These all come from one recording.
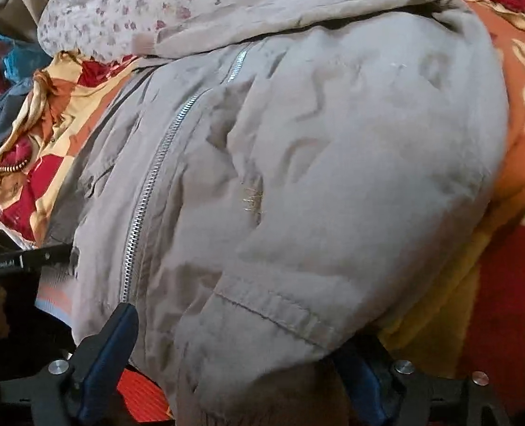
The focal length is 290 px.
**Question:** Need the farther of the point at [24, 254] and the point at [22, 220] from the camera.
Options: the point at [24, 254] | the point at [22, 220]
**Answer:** the point at [22, 220]

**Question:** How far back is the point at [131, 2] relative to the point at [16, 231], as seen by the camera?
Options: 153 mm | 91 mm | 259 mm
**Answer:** 91 mm

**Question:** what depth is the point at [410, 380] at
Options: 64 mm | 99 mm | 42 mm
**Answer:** 64 mm

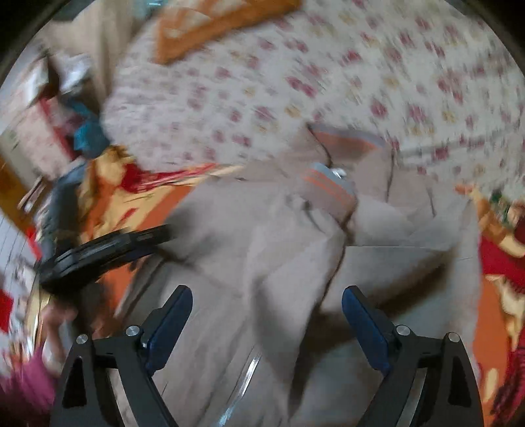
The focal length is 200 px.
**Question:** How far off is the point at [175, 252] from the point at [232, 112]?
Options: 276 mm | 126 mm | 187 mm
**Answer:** 276 mm

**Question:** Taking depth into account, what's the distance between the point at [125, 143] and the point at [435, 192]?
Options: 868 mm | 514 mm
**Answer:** 868 mm

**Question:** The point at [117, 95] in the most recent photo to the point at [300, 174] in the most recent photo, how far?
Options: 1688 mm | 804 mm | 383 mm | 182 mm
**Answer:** 804 mm

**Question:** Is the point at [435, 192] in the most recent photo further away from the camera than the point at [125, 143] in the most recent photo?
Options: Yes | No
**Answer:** No

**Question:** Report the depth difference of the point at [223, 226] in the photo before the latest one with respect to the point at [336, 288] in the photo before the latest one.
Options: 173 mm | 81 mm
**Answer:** 81 mm

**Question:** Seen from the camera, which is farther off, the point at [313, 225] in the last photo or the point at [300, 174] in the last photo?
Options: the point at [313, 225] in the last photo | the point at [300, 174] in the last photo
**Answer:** the point at [300, 174] in the last photo

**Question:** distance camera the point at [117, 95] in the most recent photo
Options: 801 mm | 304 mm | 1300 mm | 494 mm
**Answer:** 494 mm

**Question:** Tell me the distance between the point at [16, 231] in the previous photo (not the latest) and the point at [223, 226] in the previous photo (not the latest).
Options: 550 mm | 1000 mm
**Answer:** 550 mm

